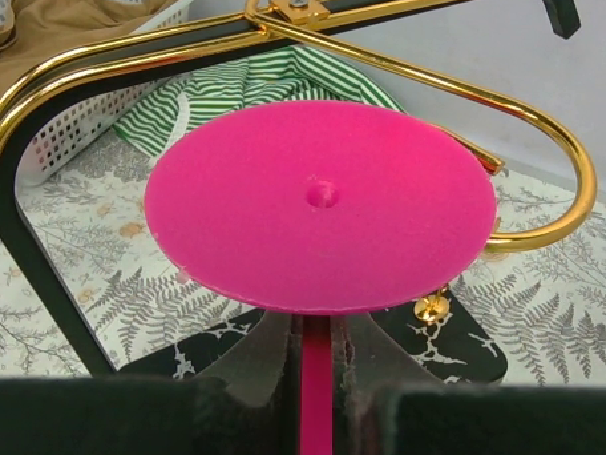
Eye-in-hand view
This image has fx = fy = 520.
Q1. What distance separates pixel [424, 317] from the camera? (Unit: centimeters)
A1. I'd say 39.9 centimeters.

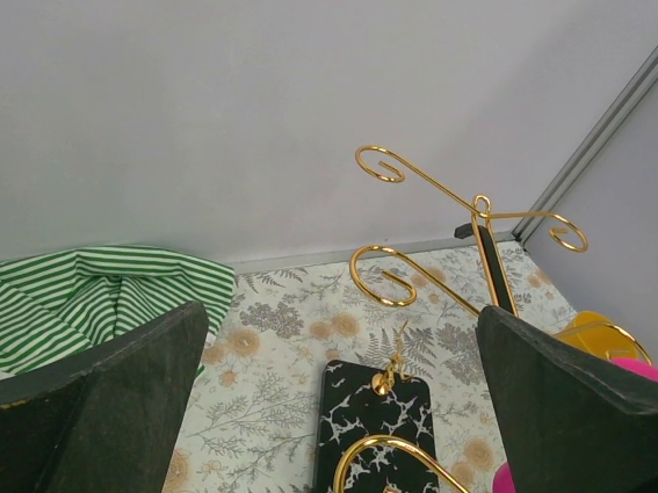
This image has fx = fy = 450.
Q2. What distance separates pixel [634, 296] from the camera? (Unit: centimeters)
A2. I'd say 78.3 centimeters.

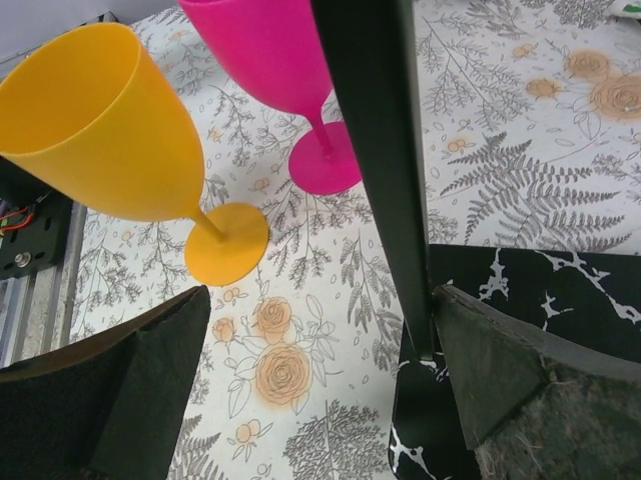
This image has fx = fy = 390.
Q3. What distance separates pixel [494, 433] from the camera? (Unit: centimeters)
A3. I'd say 9.8 centimeters.

